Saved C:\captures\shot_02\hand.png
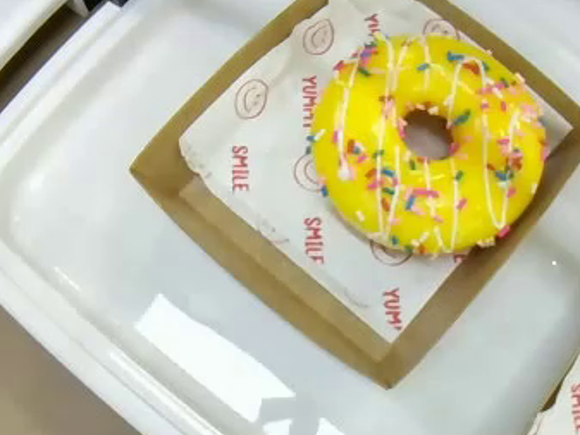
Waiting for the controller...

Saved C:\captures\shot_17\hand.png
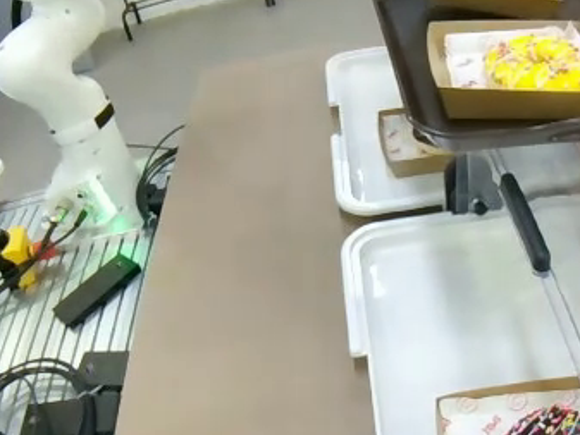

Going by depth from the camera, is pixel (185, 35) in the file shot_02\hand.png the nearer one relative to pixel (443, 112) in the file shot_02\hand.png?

no

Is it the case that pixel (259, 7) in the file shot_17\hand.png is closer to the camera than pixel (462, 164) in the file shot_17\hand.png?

no

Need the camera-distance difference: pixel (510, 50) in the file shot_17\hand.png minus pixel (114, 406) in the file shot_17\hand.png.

-288 mm

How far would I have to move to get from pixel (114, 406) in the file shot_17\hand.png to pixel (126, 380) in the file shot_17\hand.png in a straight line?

189 mm

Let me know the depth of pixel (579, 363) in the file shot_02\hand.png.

226 mm

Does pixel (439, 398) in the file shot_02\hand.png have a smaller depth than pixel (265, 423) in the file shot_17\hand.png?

yes

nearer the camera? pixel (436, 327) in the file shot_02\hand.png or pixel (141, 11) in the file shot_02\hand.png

pixel (436, 327) in the file shot_02\hand.png

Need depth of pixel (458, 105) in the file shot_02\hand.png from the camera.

238 mm

